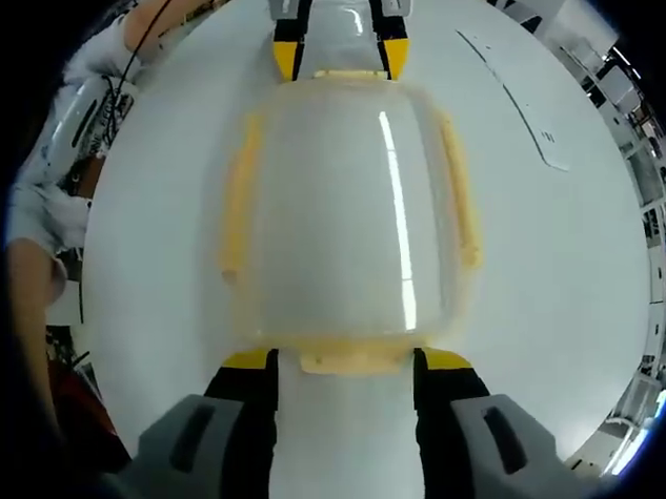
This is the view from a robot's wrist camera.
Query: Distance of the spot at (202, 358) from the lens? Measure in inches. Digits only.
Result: 5
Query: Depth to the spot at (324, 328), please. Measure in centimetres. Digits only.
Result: 12
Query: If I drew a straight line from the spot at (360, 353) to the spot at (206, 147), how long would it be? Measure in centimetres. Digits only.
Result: 20
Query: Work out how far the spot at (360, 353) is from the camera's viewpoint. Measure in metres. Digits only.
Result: 0.12
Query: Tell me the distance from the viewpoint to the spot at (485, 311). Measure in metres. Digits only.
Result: 0.12
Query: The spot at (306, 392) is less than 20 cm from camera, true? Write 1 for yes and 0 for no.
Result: 1
